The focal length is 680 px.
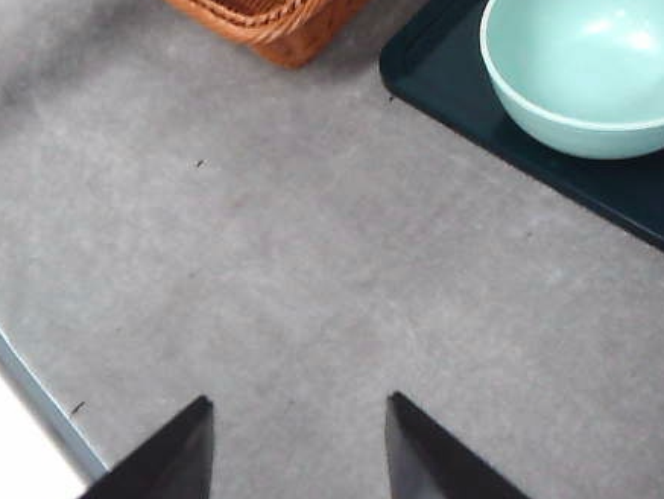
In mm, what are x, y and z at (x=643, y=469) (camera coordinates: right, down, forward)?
(126, 89, 287)

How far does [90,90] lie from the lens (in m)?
0.471

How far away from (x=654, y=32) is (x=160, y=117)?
0.955 ft

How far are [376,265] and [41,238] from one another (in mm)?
212

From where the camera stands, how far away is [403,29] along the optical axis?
42.5cm

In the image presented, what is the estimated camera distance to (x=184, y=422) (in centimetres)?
10.8

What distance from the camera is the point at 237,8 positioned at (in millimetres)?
462

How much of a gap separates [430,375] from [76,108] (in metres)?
0.306

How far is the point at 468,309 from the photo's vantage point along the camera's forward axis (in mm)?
335

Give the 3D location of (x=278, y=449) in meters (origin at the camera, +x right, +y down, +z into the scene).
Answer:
(-0.025, 0.095, 0.322)

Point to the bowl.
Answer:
(628, 35)

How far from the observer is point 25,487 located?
34.2cm

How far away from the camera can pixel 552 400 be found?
30.7 centimetres

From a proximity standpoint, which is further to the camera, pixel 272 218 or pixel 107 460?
pixel 272 218

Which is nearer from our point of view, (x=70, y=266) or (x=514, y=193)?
(x=514, y=193)

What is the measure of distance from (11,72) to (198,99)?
6.47 inches

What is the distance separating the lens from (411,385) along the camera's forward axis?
0.323 metres

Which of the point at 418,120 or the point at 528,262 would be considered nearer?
the point at 528,262
